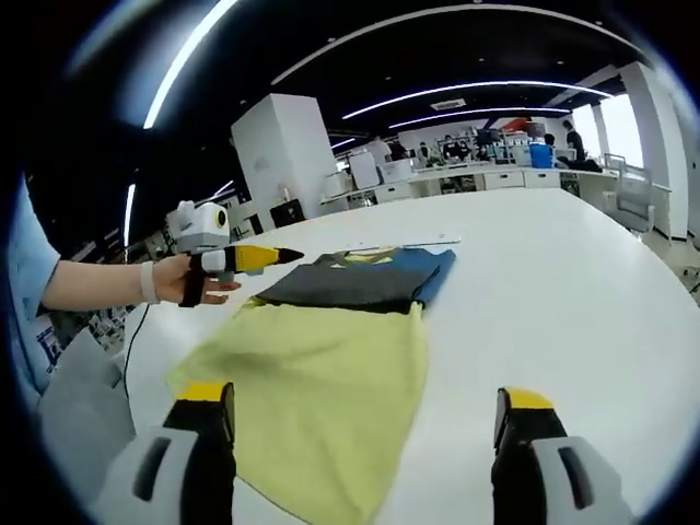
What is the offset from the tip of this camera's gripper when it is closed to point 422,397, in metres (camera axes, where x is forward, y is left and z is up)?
(0.030, -0.036, -0.036)

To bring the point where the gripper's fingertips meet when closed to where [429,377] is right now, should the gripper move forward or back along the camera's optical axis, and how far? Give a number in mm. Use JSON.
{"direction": "forward", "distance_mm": 45}

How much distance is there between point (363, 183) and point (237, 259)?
92.01 inches

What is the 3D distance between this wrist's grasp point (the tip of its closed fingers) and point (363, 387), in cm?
6.4

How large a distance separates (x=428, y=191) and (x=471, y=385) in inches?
113.39

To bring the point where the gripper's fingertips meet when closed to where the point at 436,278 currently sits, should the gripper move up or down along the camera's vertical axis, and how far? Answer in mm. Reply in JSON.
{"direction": "up", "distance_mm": 56}

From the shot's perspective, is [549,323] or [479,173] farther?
[479,173]

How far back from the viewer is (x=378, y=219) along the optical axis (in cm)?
77.4

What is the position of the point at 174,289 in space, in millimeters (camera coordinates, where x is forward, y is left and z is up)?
(230, 245, -13)

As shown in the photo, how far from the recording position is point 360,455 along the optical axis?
123mm

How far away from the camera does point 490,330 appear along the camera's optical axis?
0.195 metres

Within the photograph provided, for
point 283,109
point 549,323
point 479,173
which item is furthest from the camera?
point 283,109

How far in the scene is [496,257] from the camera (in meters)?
0.315

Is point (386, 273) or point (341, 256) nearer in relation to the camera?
point (386, 273)

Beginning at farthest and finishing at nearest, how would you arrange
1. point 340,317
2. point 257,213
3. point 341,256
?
point 257,213 → point 341,256 → point 340,317

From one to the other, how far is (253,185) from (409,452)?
11.275 feet

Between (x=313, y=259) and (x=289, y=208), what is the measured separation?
2.274 metres

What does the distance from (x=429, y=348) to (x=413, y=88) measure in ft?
16.329

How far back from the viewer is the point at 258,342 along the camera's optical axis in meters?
0.284

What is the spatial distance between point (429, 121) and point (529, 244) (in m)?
6.400

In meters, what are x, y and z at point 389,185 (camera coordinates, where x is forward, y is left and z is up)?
(2.177, -0.289, 0.942)

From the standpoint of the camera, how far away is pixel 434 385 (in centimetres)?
16.4

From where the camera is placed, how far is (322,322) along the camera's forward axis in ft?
0.954

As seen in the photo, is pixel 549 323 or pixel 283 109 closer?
pixel 549 323

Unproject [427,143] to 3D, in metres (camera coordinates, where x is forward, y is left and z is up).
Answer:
(5.253, -1.767, 3.628)

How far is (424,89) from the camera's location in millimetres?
3234

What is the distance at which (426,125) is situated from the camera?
5.029 metres
